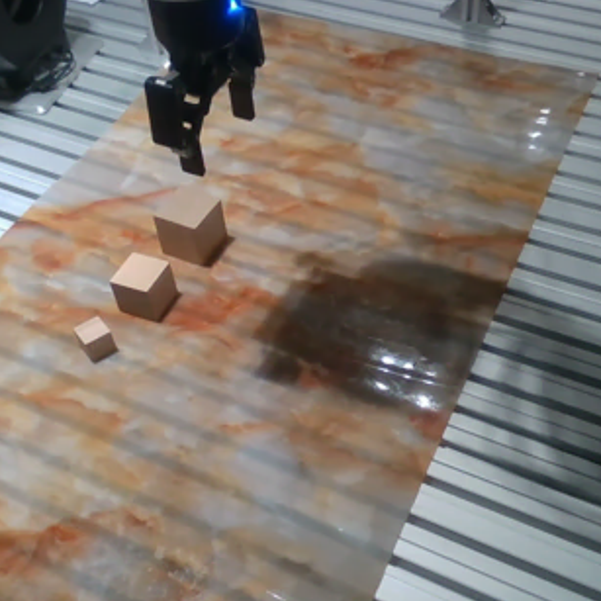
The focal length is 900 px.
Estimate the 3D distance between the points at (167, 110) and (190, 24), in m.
0.07
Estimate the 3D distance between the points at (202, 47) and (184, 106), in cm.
5.9
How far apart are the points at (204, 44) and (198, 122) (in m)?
0.07
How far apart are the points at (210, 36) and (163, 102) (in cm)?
6.5
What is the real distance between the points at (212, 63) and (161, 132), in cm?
7.1
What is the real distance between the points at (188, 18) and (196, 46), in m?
0.02
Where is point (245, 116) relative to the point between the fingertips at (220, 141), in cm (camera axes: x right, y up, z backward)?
2.1, 2.9, -2.3
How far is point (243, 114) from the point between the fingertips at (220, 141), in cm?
4.3
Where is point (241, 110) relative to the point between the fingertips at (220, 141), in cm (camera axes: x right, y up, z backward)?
1.8, 3.4, -2.0
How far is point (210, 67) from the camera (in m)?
0.75
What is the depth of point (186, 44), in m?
0.72
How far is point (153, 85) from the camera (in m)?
0.72
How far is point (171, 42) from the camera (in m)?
0.72
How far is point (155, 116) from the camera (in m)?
0.74
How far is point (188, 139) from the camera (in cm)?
76.7
